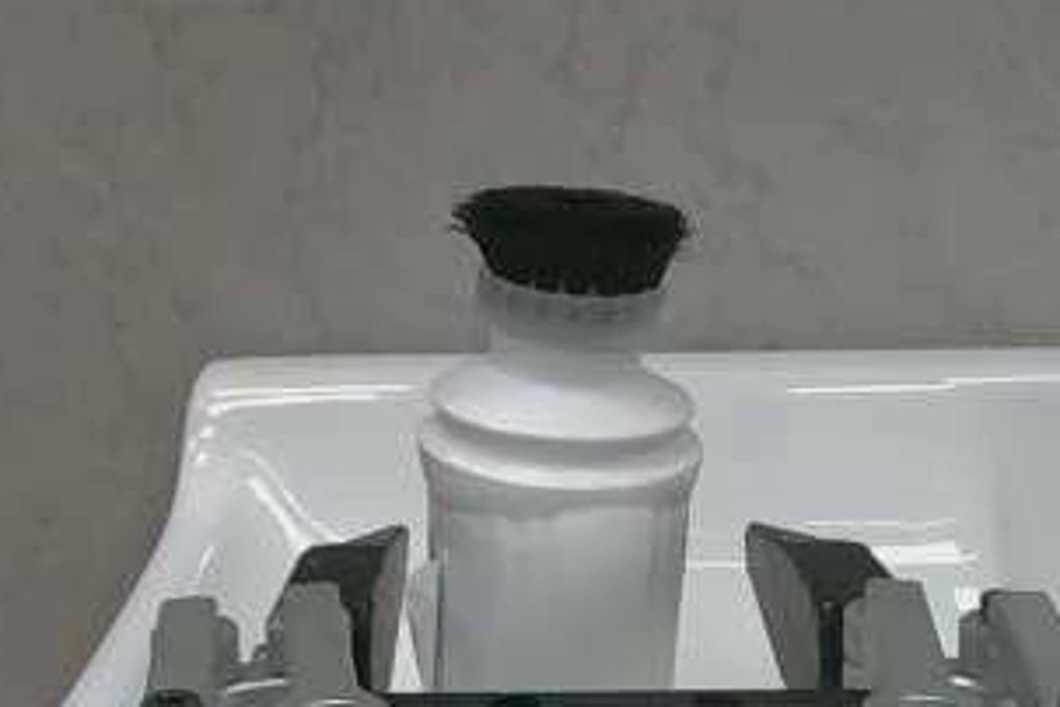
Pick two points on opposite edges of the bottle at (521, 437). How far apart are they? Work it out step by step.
Physical size ≈ 3.7 cm
Edge pixels: (421, 437), (694, 437)
Apparent size = 694 − 421 = 273 px
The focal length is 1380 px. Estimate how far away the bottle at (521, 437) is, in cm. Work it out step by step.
Distance = focal length × physical size ÷ apparent size = 1380 × 3.7 ÷ 273 = 18.7 cm
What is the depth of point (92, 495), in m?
0.405
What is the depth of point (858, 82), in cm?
37.5
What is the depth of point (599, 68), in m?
0.375
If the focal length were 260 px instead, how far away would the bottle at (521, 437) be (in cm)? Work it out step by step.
Distance = focal length × physical size ÷ apparent size = 260 × 3.7 ÷ 273 = 3.5 cm
